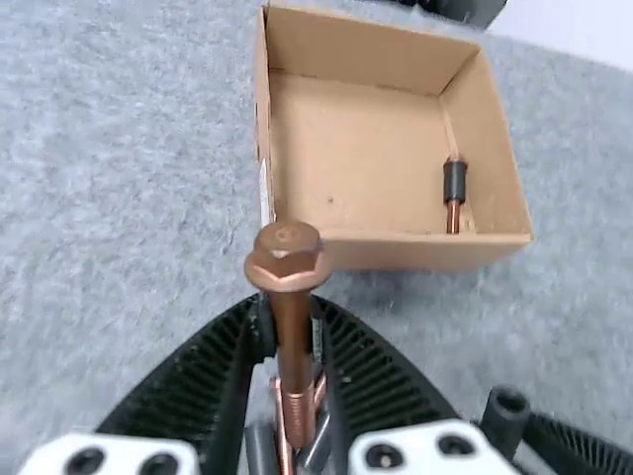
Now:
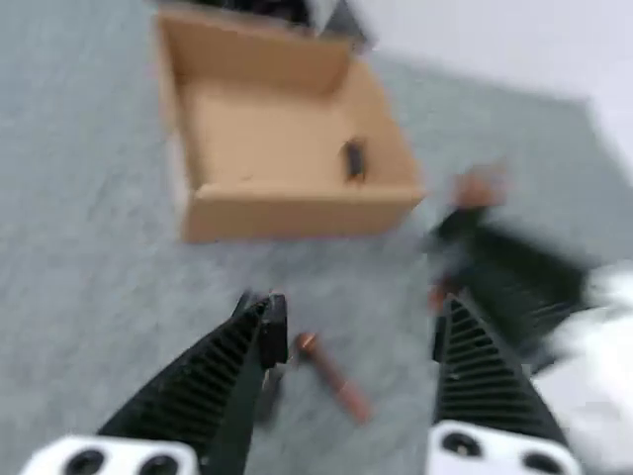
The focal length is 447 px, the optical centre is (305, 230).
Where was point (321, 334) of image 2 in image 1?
hidden
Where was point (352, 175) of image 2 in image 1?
[447, 201]
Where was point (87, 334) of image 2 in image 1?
hidden
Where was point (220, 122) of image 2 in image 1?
[313, 130]
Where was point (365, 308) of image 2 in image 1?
[442, 356]
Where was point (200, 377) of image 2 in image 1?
on the gripper
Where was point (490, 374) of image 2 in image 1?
on the gripper
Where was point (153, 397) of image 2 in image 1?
on the gripper
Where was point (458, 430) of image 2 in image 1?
on the gripper
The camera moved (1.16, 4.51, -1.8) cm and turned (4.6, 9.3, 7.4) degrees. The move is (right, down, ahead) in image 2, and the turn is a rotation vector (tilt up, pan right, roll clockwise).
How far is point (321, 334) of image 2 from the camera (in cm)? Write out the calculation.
Match in image 1: hidden, so can't triangulate
Depth by eye ≈ 31.6 cm
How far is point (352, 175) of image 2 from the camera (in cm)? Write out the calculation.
Match in image 1: (447, 201)
Lens distortion: small
Without the rotation = (447, 201) rotated by (-4.6, -9.3, -7.4) degrees = (368, 225)
Shift in y = 225 − 175 = 50 px
Pixels from centre = 225 − 230 = -5 px
Depth = (focal length × move down − pixels from centre × move ahead) / shift = (447 × 4.51 − (-5) × (-1.8)) / 50 = (2015.97 − 9) / 50 = 2006.97 / 50 = 40.1 cm
